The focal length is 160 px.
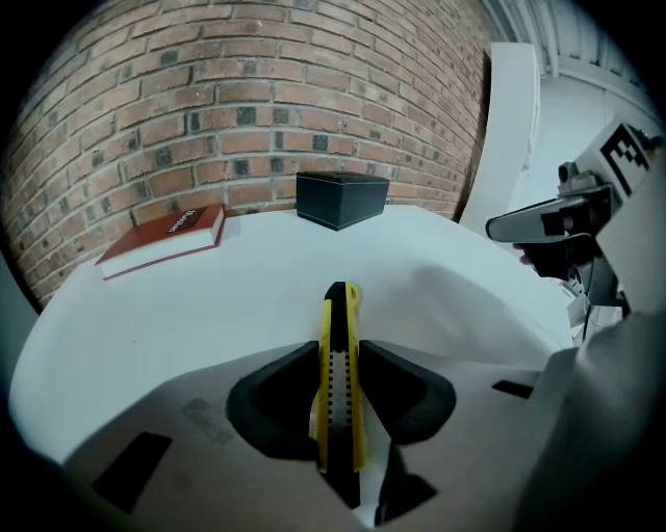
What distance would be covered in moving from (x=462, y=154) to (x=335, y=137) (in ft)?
2.527

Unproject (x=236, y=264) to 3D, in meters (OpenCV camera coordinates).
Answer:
(-0.130, -0.001, 0.188)

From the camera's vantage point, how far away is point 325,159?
366 millimetres

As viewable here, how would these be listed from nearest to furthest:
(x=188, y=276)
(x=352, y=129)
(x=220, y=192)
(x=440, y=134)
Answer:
(x=188, y=276), (x=220, y=192), (x=352, y=129), (x=440, y=134)

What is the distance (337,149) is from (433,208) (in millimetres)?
610

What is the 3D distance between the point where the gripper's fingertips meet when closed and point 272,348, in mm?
59

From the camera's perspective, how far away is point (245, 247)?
221mm

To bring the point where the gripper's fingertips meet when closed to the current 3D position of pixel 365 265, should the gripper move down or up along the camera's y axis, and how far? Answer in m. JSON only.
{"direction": "up", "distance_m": 0.053}

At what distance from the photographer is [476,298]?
16.7 centimetres

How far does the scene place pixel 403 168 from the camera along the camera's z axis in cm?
49.3

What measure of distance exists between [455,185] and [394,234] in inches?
31.15

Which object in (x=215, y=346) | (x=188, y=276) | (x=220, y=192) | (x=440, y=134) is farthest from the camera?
(x=440, y=134)

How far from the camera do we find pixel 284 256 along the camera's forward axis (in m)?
0.212

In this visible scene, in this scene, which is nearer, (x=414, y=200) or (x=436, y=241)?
(x=436, y=241)

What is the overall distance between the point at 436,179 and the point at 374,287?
0.743 meters

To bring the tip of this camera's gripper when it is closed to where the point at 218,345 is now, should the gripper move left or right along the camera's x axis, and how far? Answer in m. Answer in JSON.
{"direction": "left", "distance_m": 0.104}

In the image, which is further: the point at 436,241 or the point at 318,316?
the point at 436,241

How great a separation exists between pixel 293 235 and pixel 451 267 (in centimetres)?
27.0

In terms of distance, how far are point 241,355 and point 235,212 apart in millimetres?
352

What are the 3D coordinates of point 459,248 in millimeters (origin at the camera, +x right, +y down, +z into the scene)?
(266, -36, 285)

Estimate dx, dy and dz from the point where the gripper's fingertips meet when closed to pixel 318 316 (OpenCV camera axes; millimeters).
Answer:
(-23, -7, 29)

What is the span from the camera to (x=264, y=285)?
6.45 inches

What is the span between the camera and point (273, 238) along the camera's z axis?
25.1 centimetres

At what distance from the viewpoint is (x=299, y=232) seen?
0.908 ft

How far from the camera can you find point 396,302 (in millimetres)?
158

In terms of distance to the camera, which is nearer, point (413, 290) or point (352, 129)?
point (413, 290)

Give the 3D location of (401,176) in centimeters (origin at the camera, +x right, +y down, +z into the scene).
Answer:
(24.3, -33.1, 50.9)
